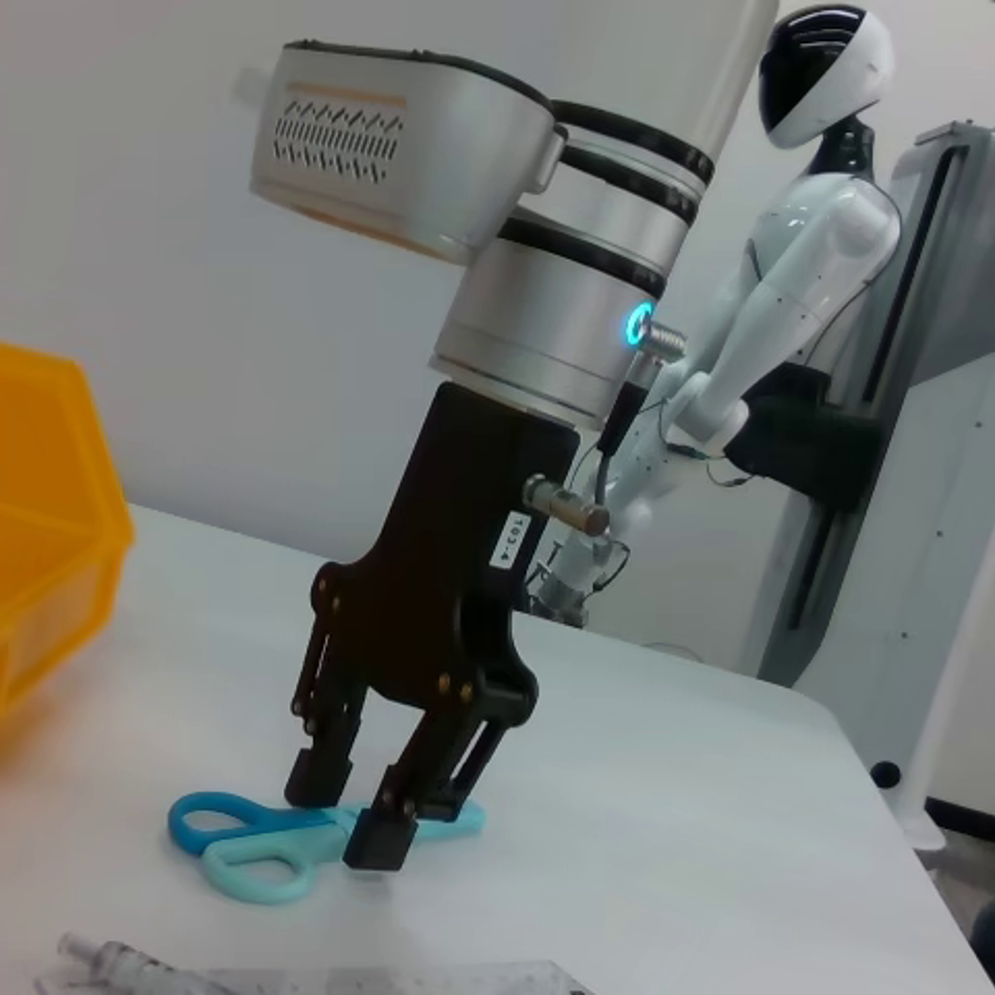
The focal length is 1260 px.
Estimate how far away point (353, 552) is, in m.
0.80
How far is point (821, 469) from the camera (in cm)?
186.8
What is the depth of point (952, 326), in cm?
180.4
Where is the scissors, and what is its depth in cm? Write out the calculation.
Position in the image: (301, 838)
Opposite edges: (174, 842), (341, 857)
Size in the image = sqrt((341 - 174)**2 + (857 - 842)**2) = 168 px
Actual size ~ 5.5 cm
Depth = focal length * actual size / size in the image = 1260 * 5.5 / 168 = 41.2 cm
